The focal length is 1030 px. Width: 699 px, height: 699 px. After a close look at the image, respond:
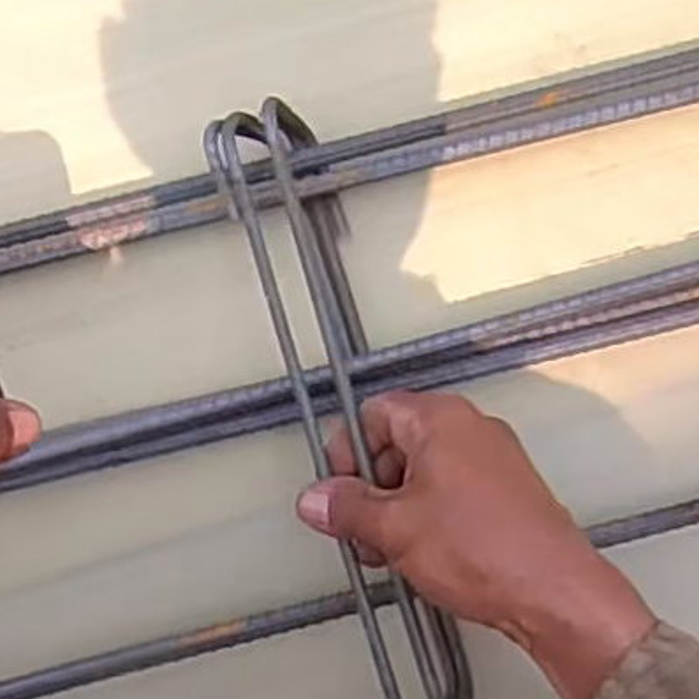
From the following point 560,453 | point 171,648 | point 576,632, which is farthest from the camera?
point 560,453

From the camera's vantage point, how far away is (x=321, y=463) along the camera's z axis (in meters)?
0.467

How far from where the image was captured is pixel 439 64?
56.4 cm

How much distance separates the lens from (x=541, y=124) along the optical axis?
1.761 feet

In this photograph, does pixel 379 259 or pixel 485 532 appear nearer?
pixel 485 532

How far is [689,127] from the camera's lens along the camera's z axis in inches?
22.13

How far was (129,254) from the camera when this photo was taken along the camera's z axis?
0.545m

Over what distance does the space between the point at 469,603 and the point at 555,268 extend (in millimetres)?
219

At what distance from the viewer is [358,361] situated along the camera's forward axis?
506 millimetres

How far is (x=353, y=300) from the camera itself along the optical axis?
542mm

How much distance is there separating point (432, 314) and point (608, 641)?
224mm

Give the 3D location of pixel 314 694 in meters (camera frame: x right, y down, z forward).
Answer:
(-0.019, 0.181, 0.548)

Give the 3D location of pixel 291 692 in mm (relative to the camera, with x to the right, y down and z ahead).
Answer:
(-31, 180, 547)

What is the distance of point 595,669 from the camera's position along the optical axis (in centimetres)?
36.8

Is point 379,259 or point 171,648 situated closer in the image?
point 171,648

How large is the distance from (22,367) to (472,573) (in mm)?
283

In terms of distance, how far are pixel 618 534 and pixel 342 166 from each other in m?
0.231

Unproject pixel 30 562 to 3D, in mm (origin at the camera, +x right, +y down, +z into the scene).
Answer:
(-163, 109, 526)

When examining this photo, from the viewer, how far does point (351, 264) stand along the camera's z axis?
0.547 meters

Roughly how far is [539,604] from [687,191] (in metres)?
0.278

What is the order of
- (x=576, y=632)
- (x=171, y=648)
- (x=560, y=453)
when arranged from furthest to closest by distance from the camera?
(x=560, y=453)
(x=171, y=648)
(x=576, y=632)

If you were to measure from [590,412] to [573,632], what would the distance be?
18.8 centimetres
